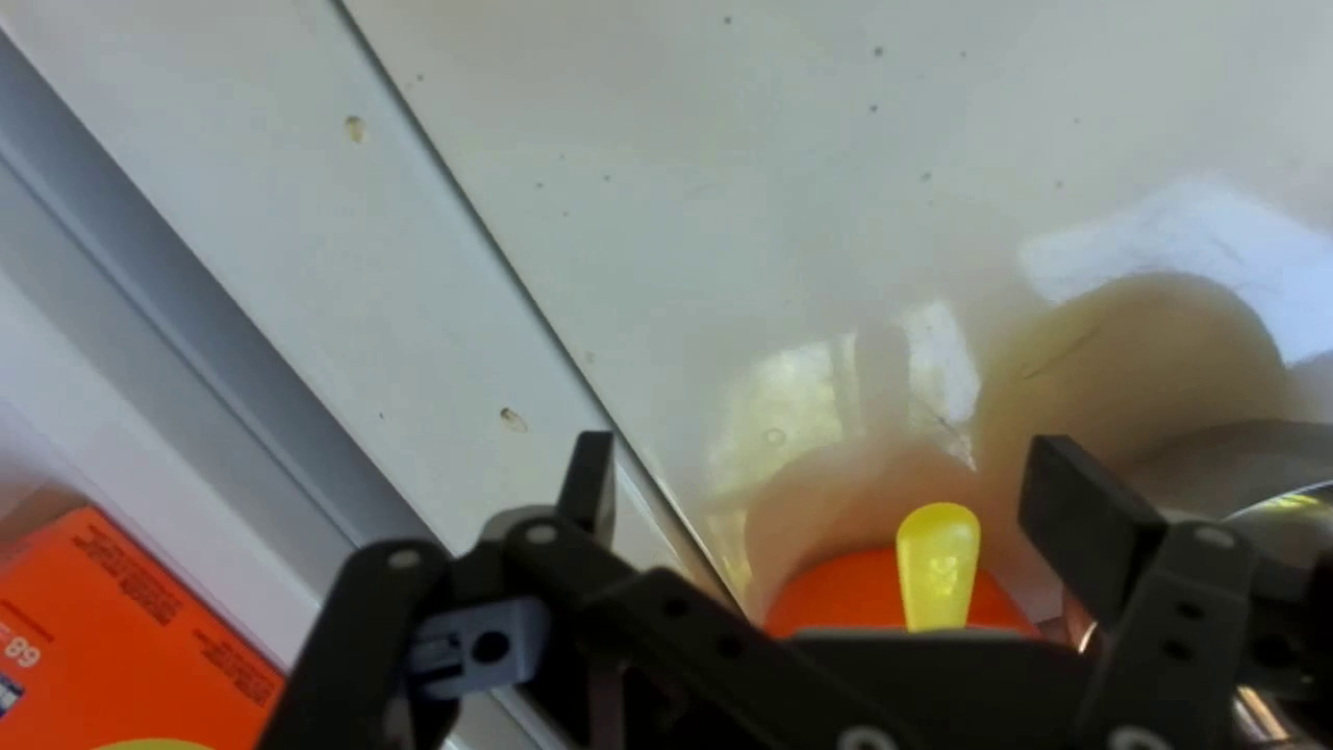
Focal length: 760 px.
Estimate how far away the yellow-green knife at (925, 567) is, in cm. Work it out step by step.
Actual size ~ 2.2 cm
Opposite edges: (897, 567), (977, 567)
Apparent size = 977 - 897 = 80 px
Depth = focal length * actual size / apparent size = 760 * 2.2 / 80 = 20.9 cm
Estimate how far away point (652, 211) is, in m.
0.227
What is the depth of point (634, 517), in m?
0.288
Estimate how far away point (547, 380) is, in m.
0.260
